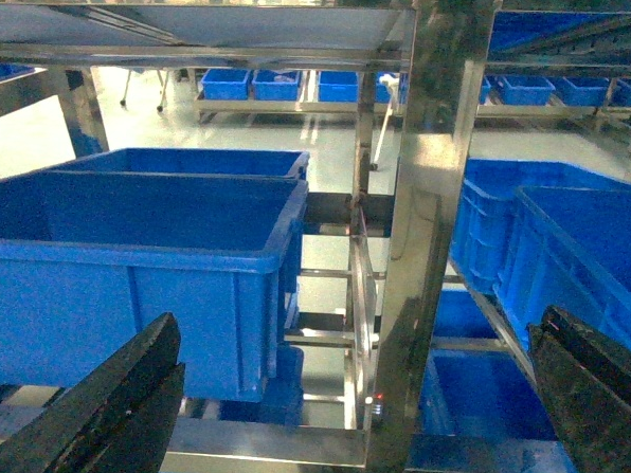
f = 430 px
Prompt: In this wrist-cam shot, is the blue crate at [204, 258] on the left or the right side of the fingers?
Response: Left

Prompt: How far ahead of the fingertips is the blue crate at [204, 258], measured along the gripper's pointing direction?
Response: 236 mm

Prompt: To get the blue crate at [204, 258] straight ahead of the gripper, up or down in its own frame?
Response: Down

